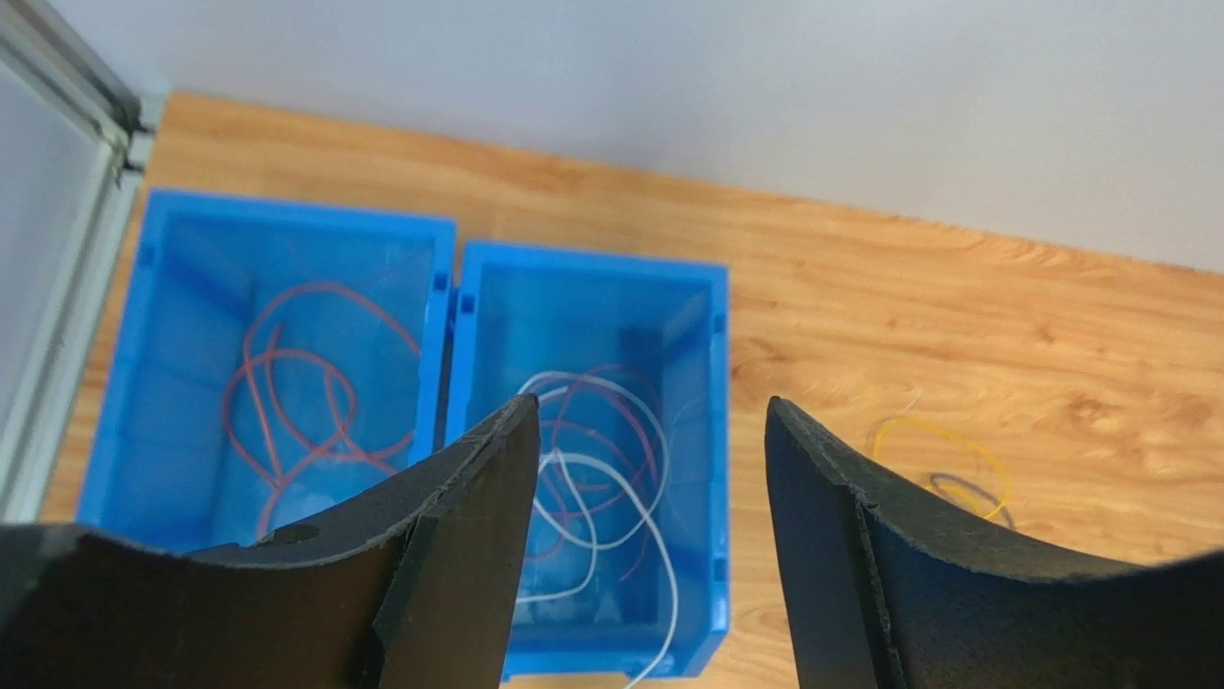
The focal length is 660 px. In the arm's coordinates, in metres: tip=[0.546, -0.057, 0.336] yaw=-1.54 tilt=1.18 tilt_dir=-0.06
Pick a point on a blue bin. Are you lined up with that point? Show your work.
Blue bin: at (173, 493)
Spot straight below the gripper: (553, 492)
Gap right in the picture ≈ -0.209 m
Gap up in the picture ≈ -0.010 m
Picture right, in the arm's axes = (cos(yaw), sin(yaw)) = (cos(-1.54), sin(-1.54)) = (0.031, -1.000)
Picture up, in the arm's axes = (-sin(yaw), cos(yaw)) = (1.000, 0.031)
Move = gap right × picture right + gap up × picture up = -0.209 × (0.031, -1.000) + (-0.010) × (1.000, 0.031) = (-0.016, 0.209) m
New position = tip + move = (0.546, -0.057) + (-0.016, 0.209) = (0.530, 0.152) m
Distance to move = √((-0.016)² + 0.209²) = 0.210 m
Lined up (within 0.02 m)? 0.210 ≥ 0.02, so no
